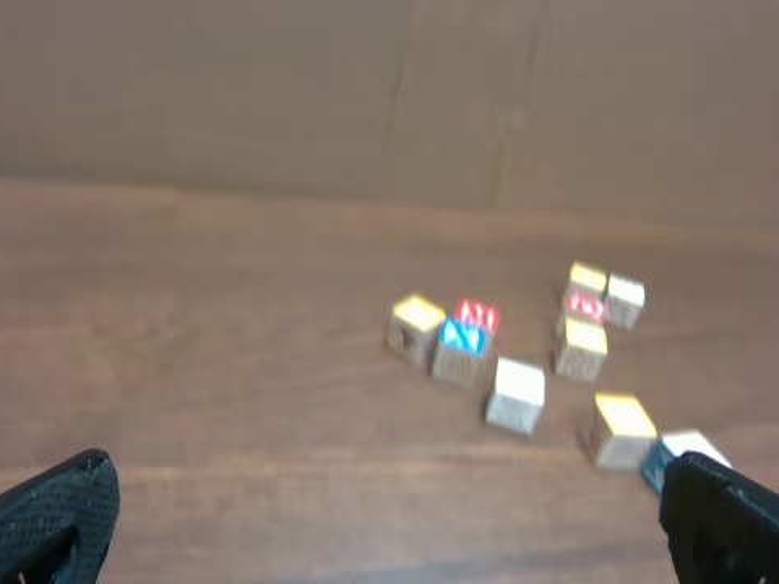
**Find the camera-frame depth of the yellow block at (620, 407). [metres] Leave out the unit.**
0.330

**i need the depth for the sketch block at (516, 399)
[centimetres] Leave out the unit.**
33.0

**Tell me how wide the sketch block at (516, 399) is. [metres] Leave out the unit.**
0.031

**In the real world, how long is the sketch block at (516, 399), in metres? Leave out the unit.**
0.043

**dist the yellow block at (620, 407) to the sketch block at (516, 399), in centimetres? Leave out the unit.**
6.6

